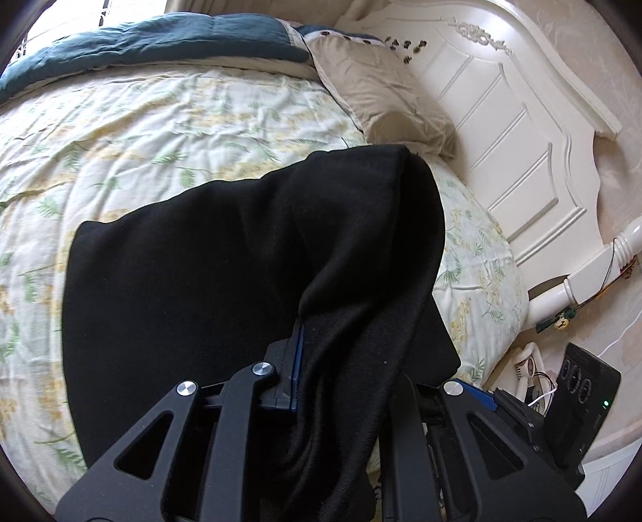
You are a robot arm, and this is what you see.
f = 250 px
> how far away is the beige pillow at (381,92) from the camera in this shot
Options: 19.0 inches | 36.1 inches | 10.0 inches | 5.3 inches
19.0 inches
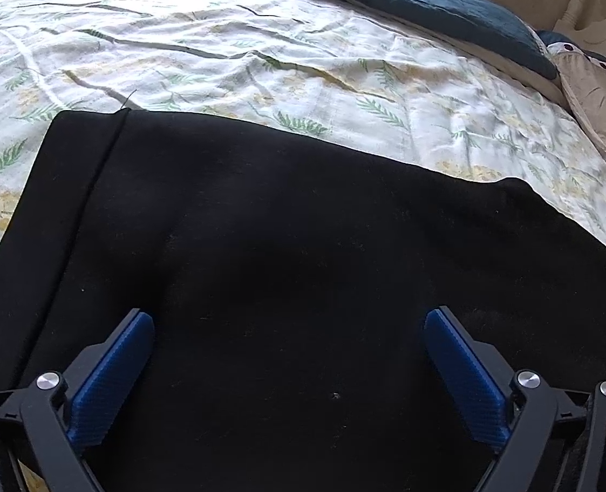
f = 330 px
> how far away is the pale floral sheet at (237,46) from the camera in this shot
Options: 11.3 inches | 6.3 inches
11.3 inches
